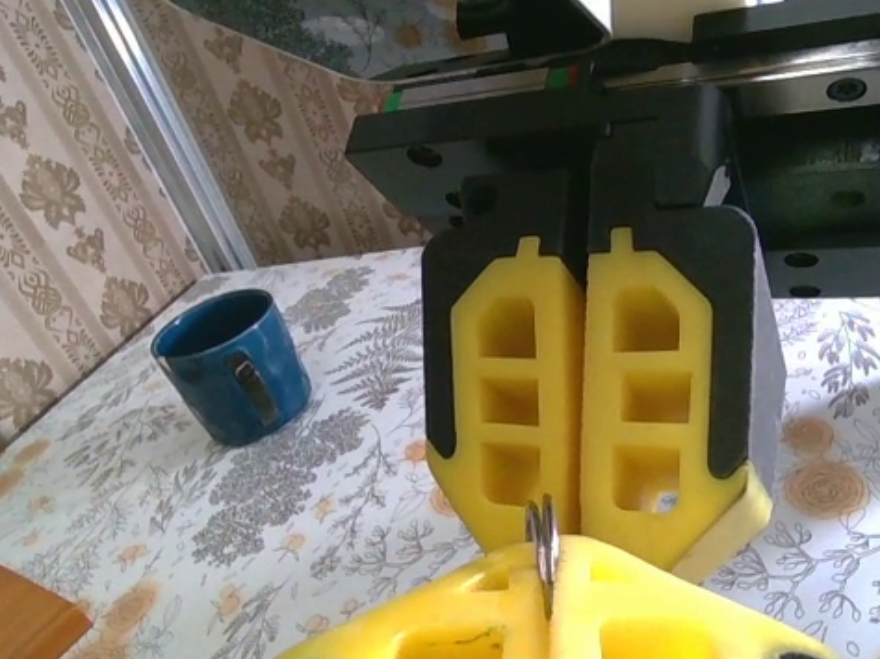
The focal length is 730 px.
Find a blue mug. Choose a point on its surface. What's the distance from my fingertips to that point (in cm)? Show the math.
Where the fingertips would meet: pixel (551, 577), depth ≈ 9.4 cm
Blue mug: pixel (227, 357), depth ≈ 48.3 cm
Ahead = object depth - fingertip depth = 48.3 - 9.4 = 38.9 cm
Right of the fingertips ≈ -20.9 cm
Down from the fingertips ≈ -0.5 cm
Straight-line distance = sqrt(ahead^2 + right^2 + down^2) = sqrt(38.9^2 + (-20.9)^2 + (-0.5)^2) = 44.2 cm
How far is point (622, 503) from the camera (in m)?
0.113
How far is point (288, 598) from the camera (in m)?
0.394
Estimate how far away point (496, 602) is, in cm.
7.5
